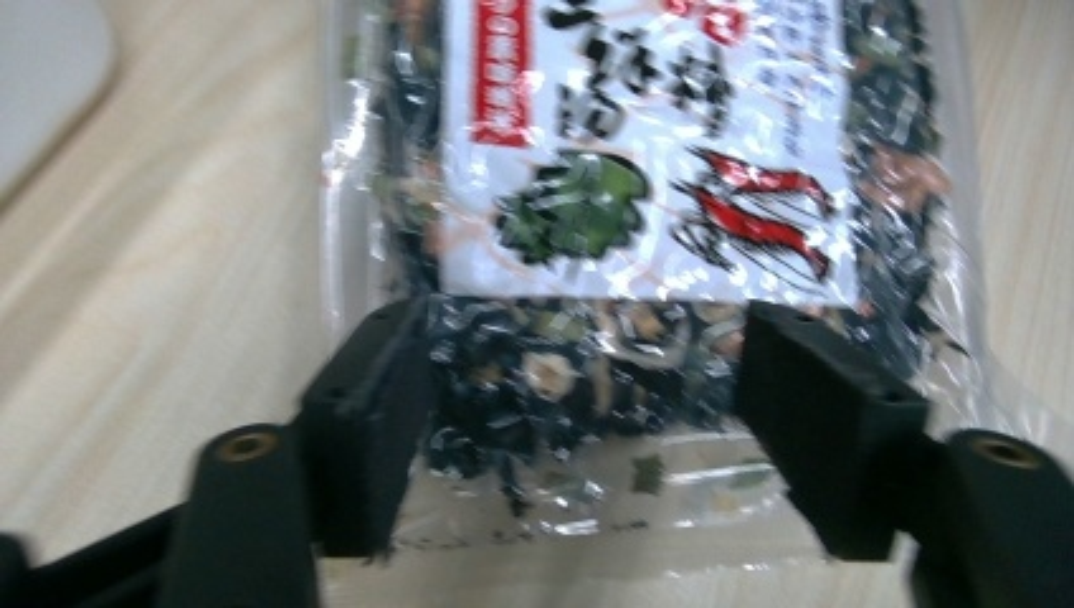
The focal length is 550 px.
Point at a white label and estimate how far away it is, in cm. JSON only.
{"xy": [634, 191], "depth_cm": 13.3}
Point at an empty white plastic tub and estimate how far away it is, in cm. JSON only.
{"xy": [39, 77], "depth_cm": 12.3}
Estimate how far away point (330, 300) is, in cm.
13.5
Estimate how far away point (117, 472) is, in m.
0.119
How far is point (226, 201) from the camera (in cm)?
14.0
